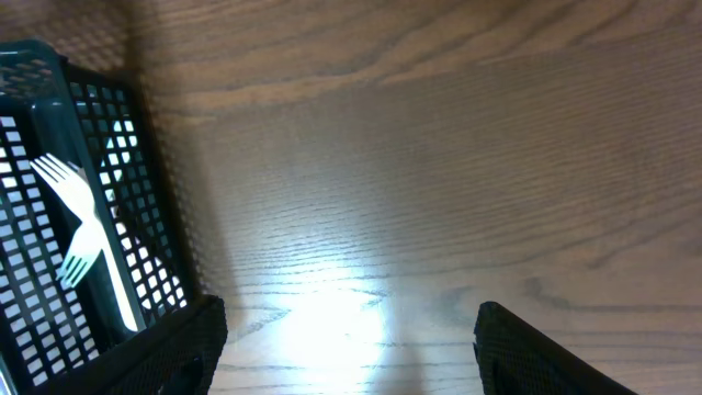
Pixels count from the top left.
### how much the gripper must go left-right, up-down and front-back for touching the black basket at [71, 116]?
left 176 mm, up 24 mm and forward 151 mm

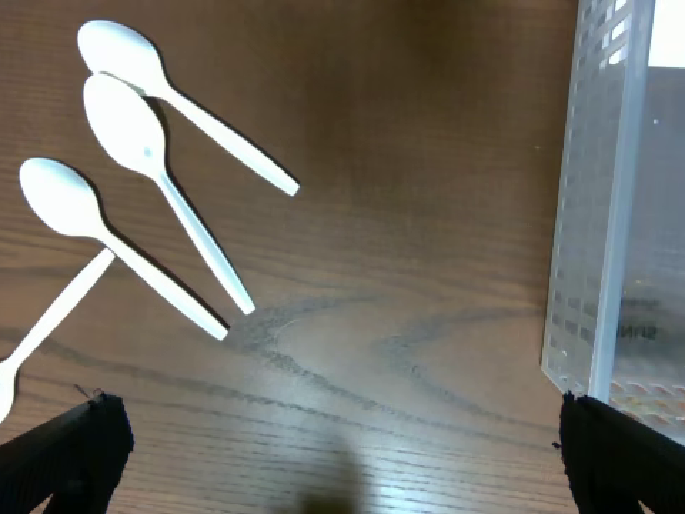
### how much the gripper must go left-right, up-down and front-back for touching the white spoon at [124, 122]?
left 130 mm, up 23 mm and forward 216 mm

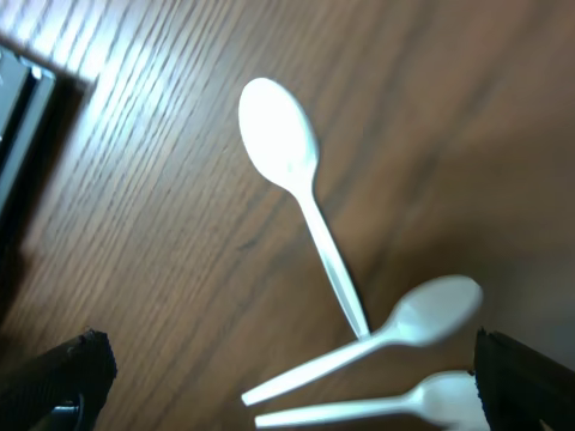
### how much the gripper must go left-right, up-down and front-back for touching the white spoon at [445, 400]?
right 105 mm, down 154 mm and forward 109 mm

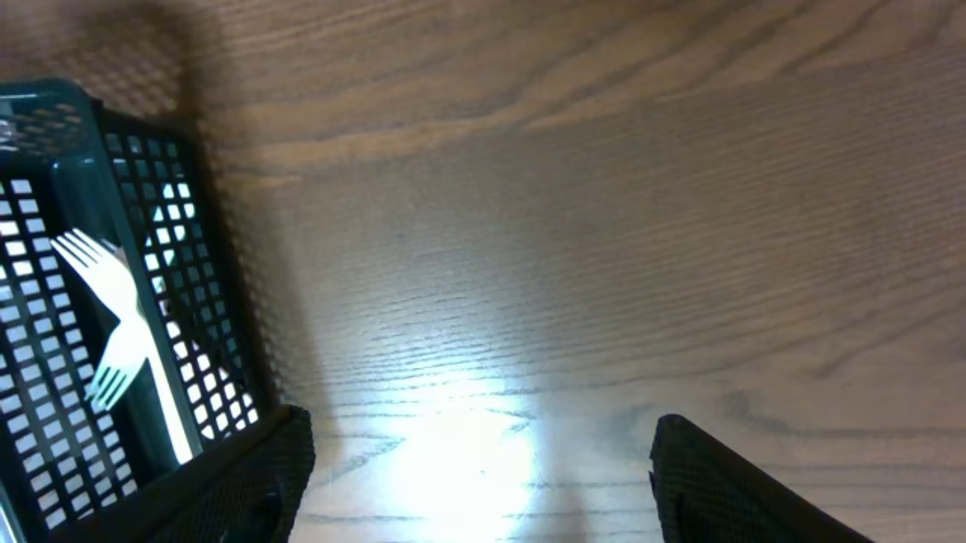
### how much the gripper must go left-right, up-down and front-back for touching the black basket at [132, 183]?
left 178 mm, up 8 mm and forward 171 mm

